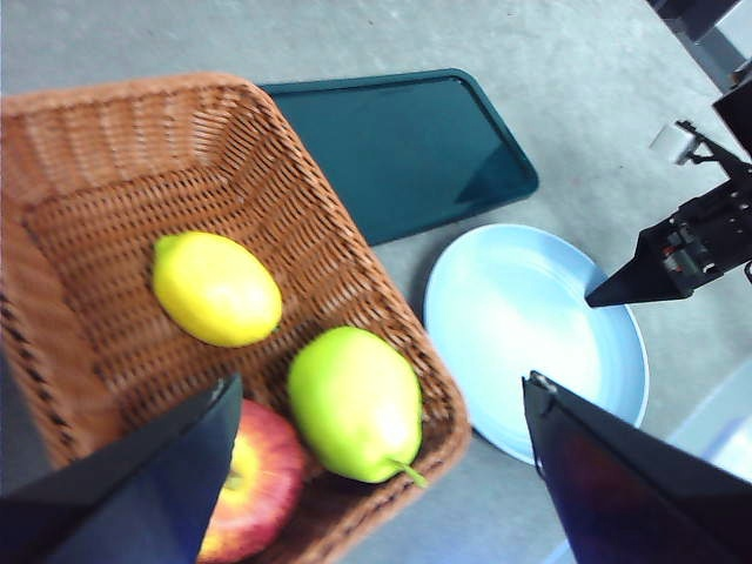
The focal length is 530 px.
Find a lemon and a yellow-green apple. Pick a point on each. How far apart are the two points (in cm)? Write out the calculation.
Lemon: pixel (217, 288), depth: about 29.1 cm
Yellow-green apple: pixel (355, 403), depth: about 27.0 cm
Difference in the image plane: about 9.6 cm
Depth difference = 29.1 - 27.0 = 2.1 cm
Total distance = sqrt(difference in the image plane^2 + depth difference^2) = sqrt(9.6^2 + 2.1^2) = 9.8 cm
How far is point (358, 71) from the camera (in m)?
0.517
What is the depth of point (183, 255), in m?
0.293
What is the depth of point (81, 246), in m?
0.326
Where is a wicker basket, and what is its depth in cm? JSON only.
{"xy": [142, 141], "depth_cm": 35.1}
